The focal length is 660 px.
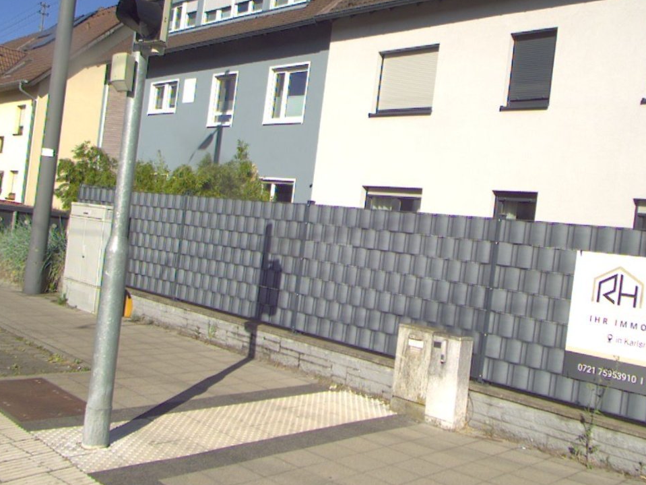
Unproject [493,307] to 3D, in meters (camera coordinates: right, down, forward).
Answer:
(1.53, 0.56, 5.85)

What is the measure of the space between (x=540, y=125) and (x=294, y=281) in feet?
21.2

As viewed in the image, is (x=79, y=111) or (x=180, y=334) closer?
(x=180, y=334)

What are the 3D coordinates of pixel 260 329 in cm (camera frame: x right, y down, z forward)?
(-74, 100, 799)

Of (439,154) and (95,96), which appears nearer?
(439,154)

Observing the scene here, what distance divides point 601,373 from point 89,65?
2307cm

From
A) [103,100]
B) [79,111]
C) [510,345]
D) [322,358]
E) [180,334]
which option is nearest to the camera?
[510,345]

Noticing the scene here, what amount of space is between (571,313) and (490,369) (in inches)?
35.1

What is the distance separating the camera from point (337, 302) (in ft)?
23.8

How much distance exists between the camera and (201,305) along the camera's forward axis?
8.94 metres

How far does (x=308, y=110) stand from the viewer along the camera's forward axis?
54.7ft

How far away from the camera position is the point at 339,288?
7.24 m

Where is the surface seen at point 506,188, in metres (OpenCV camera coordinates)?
(3.45, -0.97, 12.31)

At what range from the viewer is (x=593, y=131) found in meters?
11.2

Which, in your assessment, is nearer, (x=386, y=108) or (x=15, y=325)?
(x=15, y=325)

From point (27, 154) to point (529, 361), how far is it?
2753 centimetres

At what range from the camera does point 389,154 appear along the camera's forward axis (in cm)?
1442

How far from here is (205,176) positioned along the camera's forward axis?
15.0m

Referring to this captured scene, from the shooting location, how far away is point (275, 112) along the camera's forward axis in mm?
18089

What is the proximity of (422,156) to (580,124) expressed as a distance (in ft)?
11.3

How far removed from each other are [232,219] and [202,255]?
2.65ft

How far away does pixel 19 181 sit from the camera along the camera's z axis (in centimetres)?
2931

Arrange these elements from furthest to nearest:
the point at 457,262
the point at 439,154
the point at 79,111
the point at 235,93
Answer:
the point at 79,111
the point at 235,93
the point at 439,154
the point at 457,262
